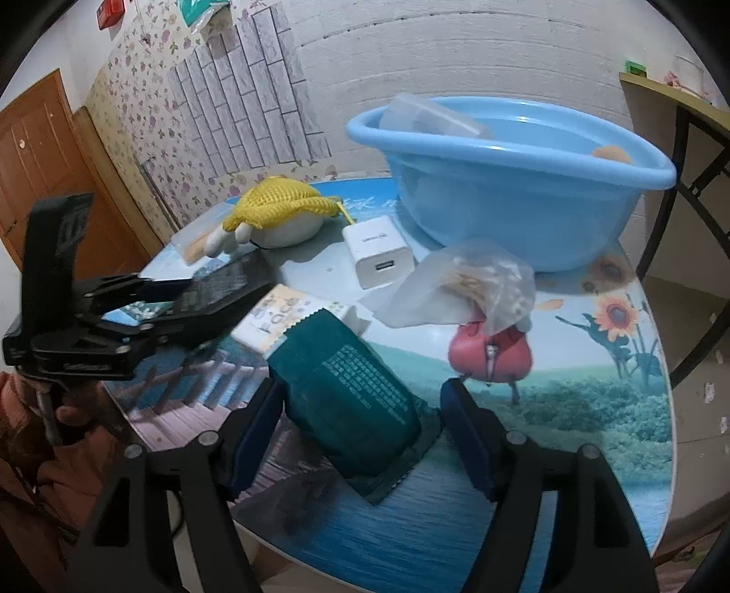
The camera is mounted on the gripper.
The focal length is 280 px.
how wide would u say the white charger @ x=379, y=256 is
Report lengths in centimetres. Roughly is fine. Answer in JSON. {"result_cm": 3}
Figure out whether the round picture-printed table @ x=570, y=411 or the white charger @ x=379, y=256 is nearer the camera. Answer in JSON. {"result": "round picture-printed table"}
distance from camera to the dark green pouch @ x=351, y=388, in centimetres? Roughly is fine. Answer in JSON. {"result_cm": 11}
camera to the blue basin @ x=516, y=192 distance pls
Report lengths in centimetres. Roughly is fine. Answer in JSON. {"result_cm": 11}
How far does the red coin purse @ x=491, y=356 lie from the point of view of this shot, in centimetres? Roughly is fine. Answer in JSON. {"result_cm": 13}
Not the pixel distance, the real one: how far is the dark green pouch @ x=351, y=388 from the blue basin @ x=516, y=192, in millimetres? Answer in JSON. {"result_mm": 115}
